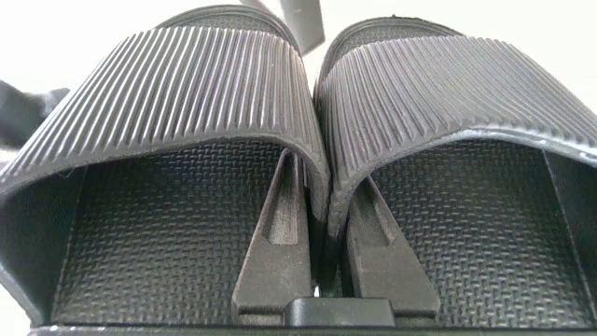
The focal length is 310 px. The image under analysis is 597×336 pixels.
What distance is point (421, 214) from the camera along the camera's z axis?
111 mm

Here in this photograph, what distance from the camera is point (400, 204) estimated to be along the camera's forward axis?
0.11m

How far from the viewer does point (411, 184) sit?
117 millimetres

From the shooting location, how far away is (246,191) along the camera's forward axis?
11.4 centimetres

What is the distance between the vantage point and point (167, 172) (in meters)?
0.12

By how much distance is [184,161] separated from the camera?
120mm

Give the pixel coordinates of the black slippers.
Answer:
[308,121]

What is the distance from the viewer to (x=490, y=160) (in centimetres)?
12.3
